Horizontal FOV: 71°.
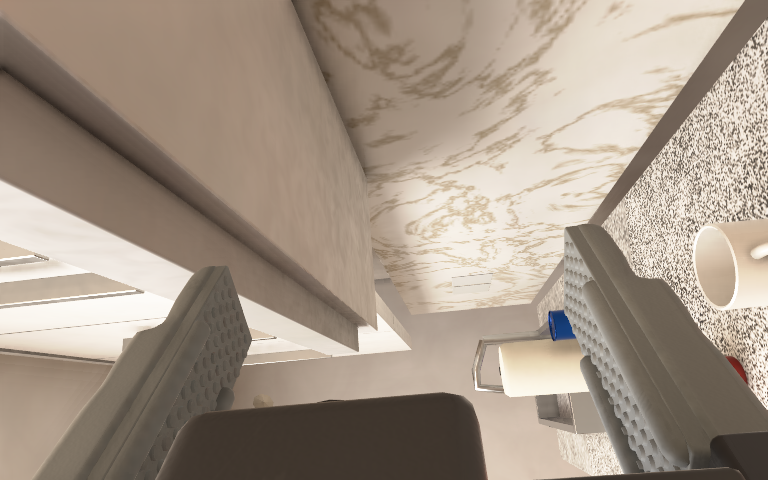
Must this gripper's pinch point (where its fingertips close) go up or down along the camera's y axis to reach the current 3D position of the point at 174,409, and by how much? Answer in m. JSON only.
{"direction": "down", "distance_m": 0.023}

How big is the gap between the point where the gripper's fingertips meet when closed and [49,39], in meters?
0.146

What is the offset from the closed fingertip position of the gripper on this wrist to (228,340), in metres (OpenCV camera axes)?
(-0.047, 0.014, -0.007)

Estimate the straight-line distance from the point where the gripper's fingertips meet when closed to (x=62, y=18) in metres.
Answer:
0.154

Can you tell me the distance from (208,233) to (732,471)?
1.030 ft

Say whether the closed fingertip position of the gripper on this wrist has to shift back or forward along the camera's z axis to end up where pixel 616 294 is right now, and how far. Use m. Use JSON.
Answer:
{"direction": "back", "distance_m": 0.042}

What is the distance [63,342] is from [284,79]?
138.6 centimetres

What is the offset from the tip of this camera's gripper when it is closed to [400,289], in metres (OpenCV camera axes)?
(0.056, 0.166, 1.790)

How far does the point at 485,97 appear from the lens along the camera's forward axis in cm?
75.3

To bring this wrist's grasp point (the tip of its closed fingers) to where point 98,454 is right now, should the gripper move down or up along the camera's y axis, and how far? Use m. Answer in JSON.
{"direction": "down", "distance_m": 0.025}

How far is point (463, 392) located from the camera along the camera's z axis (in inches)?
121.25

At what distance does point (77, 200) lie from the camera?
21.9cm

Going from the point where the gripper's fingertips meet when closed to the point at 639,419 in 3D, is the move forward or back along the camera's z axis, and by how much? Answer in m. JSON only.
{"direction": "back", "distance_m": 0.055}

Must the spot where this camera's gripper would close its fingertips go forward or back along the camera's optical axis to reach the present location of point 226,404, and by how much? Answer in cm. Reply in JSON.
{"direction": "back", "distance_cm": 1.9}

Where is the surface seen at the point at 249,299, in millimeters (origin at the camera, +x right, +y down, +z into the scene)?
(-99, 44, 397)

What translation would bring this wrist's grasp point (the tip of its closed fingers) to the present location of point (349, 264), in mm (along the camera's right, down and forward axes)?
(-49, 19, 551)

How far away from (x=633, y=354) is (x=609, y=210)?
249.9 cm

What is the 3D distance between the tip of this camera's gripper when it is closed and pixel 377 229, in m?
1.117

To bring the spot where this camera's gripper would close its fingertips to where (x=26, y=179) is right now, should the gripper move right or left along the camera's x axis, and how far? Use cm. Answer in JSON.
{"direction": "left", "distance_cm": 13.2}

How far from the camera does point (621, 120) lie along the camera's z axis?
84.8 cm
